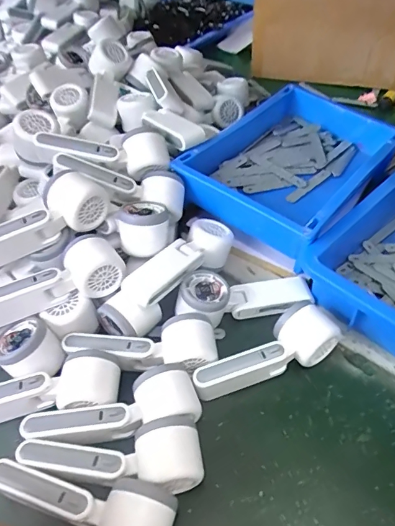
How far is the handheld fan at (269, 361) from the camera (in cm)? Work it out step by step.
Edge pixels: (202, 400), (330, 315)
True span ≈ 17.1 cm
Span in pixels = √((330 - 202)² + (400 - 315)²) = 154 px
Focal length ≈ 420 px
Depth = focal length · true span / span in pixels = 420 · 17.1 / 154 = 46.6 cm
